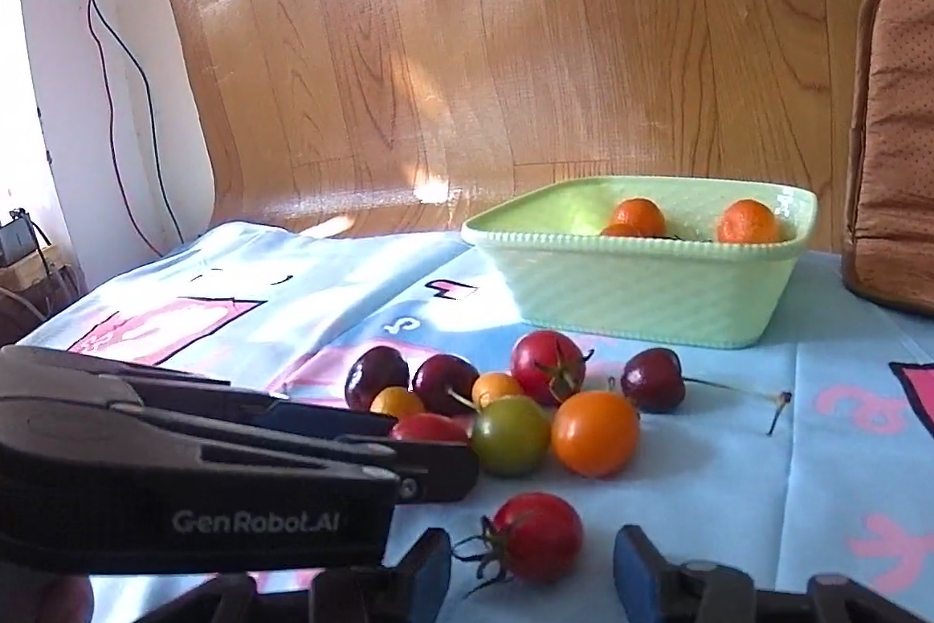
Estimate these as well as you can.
Q: Tell me the width of the green tomato at column 510, row 432 in the real world.
A: Something like 2.7 centimetres.
Q: Edge to edge, how wide is the orange tomato at column 594, row 425?
A: My estimate is 2.9 centimetres.
Q: Distance between the green tomato at column 510, row 432 and the red tomato at column 532, row 538 please
A: Roughly 5.9 centimetres.
Q: Nearer to camera: the orange tomato at column 594, row 425, or the red tomato at column 532, row 538?
A: It looks like the red tomato is nearer.
Q: Say the depth of the green tomato at column 510, row 432.
A: The depth is 19.9 centimetres.
